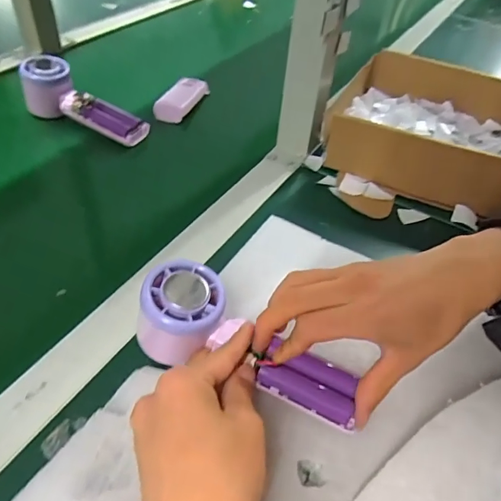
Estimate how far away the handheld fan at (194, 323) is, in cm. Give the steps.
Opposite edges: (139, 301), (357, 378)
Real size ≈ 16.0 cm
Size in the image = √((357 − 139)² + (378 − 301)²) = 231 px
Focal length ≈ 450 px
Depth = focal length × real size / size in the image = 450 × 16.0 / 231 = 31.2 cm
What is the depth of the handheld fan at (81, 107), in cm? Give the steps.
Opposite edges: (21, 62), (133, 146)
Real size ≈ 16.6 cm
Size in the image = √((133 − 21)² + (146 − 62)²) = 140 px
Depth = focal length × real size / size in the image = 450 × 16.6 / 140 = 53.4 cm
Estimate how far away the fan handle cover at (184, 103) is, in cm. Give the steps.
Opposite edges: (159, 120), (200, 79)
Real size ≈ 7.7 cm
Size in the image = √((200 − 159)² + (120 − 79)²) = 58 px
Depth = focal length × real size / size in the image = 450 × 7.7 / 58 = 59.7 cm
